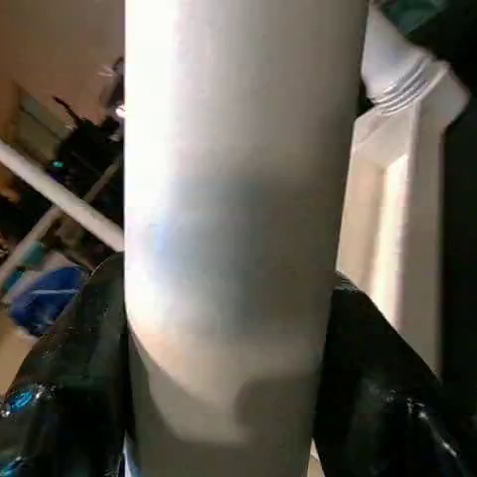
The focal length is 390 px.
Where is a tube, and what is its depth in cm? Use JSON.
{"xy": [240, 88], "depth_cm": 5.9}
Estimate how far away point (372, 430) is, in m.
0.068
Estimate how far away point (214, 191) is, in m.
0.063
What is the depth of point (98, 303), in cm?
8.1
